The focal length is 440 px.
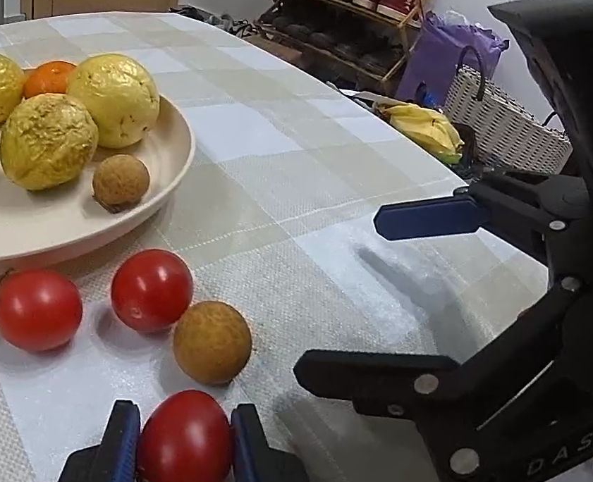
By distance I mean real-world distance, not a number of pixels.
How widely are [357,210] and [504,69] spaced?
161.1cm

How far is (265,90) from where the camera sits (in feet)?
1.384

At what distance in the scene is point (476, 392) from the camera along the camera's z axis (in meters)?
0.108

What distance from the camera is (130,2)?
2.758 metres

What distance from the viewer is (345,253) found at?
0.245 meters

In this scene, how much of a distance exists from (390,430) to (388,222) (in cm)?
11.4

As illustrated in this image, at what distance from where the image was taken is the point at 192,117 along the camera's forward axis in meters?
0.328

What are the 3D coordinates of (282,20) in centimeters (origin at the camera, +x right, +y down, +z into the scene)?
(-0.8, -106.9, 191.4)

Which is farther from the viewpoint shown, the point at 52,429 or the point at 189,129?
the point at 189,129

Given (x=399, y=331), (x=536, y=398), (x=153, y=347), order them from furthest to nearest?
1. (x=399, y=331)
2. (x=153, y=347)
3. (x=536, y=398)

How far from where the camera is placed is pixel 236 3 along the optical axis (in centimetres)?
261.7

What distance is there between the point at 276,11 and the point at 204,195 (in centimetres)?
209.0

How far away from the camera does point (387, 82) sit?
5.487 feet

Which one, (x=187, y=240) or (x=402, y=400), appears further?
(x=187, y=240)

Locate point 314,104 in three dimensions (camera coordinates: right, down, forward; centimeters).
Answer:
(2.3, -13.8, 42.7)

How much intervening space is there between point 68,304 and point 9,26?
530mm

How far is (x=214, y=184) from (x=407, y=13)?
160.8cm

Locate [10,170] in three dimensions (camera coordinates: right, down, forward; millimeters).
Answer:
(-140, -40, 181)

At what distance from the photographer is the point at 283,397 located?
0.159m

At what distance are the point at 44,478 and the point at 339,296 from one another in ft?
0.512

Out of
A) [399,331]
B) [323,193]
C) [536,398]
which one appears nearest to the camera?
[536,398]

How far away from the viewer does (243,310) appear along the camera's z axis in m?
0.190

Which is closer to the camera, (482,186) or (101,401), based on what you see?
(101,401)
